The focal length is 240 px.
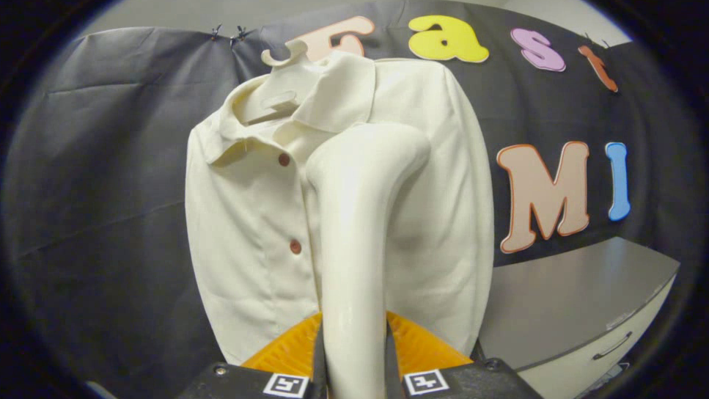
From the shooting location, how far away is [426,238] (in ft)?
0.67

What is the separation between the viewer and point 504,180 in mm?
517

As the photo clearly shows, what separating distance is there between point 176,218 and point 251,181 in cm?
32.8

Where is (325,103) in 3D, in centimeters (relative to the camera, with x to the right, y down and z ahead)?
(-2.9, -11.2, 22.5)

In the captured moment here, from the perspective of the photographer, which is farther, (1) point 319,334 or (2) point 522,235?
(2) point 522,235

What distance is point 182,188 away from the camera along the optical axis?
1.460 feet

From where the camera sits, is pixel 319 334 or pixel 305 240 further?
pixel 305 240

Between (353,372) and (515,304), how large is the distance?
33.8 centimetres

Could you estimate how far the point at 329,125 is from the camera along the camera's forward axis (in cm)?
22.8

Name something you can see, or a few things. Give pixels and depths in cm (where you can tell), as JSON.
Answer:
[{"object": "cream shirt", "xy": [250, 237], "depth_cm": 25.0}, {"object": "grey cabinet", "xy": [565, 303]}, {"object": "pale hanger", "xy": [283, 55]}, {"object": "cream garment steamer", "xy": [356, 237]}]

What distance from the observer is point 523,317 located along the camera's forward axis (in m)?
0.24

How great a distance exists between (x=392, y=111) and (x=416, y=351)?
8.80 inches

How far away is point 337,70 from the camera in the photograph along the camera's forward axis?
22.4 cm

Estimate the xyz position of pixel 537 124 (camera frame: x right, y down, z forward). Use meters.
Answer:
(0.493, -0.249, 0.482)

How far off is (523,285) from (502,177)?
0.31m

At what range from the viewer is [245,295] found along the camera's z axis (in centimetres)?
24.8

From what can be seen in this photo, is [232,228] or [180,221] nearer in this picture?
[232,228]

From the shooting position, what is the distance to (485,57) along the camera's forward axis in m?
0.49
